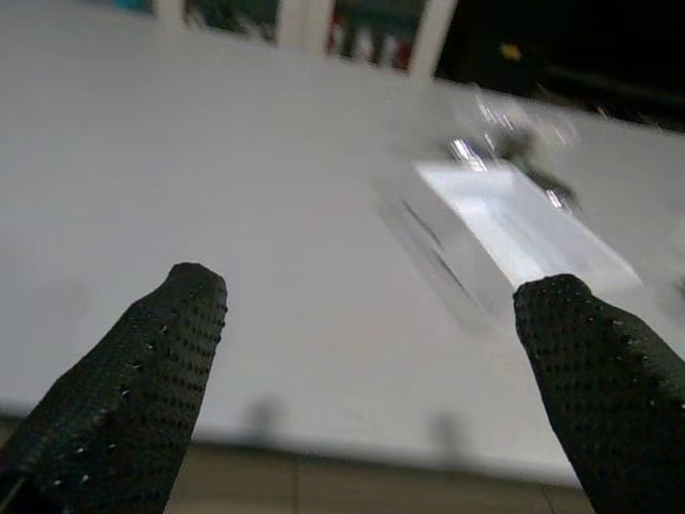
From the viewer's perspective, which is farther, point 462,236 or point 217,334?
point 462,236

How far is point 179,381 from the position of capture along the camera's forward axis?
0.076 m

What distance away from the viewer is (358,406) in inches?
7.37

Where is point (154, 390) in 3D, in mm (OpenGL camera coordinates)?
(-29, -22, -67)

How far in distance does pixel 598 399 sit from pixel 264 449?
0.128 metres

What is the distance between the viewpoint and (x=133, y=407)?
0.062m

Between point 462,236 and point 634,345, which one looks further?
point 462,236

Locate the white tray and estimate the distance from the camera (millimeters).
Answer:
[514,229], 345 millimeters

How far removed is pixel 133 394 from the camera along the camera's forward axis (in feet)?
0.201

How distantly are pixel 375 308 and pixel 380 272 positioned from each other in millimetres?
33

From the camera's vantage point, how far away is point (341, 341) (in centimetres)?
21.5

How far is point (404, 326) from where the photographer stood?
0.233 meters

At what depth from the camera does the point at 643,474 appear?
0.065 m

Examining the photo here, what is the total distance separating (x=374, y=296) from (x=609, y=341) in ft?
0.580

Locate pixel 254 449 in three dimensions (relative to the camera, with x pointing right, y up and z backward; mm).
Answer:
(-34, -76, -165)

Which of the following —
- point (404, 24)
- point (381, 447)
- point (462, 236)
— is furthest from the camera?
point (404, 24)

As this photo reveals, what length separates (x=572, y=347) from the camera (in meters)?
0.082

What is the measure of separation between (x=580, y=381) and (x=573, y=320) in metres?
0.011
